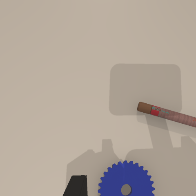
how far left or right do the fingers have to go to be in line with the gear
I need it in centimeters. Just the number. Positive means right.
-1.0

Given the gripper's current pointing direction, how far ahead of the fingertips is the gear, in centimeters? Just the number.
8.8

